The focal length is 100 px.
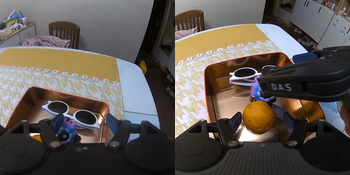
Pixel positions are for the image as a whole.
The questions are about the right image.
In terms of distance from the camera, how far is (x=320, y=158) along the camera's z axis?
3.9cm

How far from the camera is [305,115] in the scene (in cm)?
20.7

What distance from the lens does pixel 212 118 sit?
0.466 feet

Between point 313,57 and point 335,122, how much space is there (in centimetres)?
20.7

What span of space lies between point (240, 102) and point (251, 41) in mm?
233

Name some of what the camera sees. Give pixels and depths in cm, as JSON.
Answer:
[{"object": "round orange fruit", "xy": [259, 117], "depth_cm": 14.4}]

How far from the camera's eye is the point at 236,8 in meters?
0.812

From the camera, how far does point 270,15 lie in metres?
2.386

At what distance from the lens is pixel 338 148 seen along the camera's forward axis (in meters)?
0.041

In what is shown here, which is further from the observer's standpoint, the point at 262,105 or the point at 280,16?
the point at 280,16

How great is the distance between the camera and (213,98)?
0.198 metres

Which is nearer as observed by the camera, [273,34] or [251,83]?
[251,83]

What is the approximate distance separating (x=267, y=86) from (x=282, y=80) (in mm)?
22

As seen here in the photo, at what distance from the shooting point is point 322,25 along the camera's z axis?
1366 mm

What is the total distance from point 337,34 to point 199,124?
198.0 cm

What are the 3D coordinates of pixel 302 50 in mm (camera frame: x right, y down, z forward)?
(160, -152, 367)

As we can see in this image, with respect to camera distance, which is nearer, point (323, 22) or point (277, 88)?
point (277, 88)

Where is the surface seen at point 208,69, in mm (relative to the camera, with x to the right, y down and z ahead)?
(-105, -35, 175)
